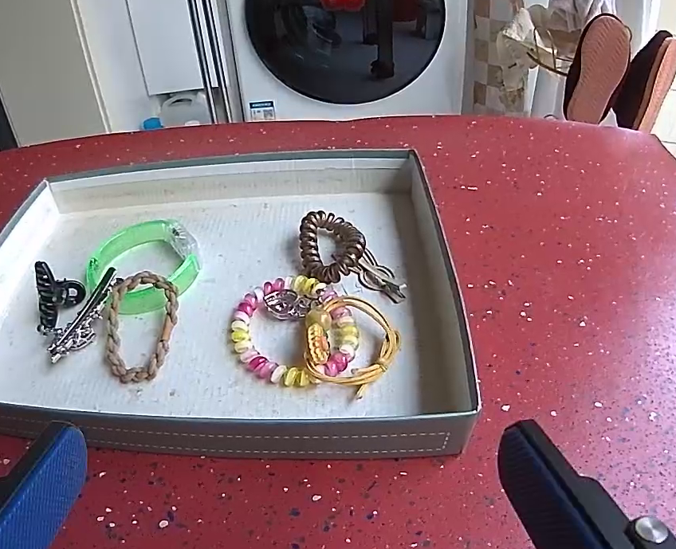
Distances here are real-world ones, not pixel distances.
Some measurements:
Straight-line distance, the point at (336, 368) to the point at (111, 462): 11.7 centimeters.
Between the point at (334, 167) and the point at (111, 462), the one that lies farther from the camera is the point at (334, 167).
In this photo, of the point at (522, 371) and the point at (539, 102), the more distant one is the point at (539, 102).
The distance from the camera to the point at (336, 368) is 22.9 centimeters.
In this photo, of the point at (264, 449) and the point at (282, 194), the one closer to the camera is the point at (264, 449).
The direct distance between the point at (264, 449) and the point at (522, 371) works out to 13.4 centimeters.
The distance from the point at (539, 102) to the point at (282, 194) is 114.7 centimeters.
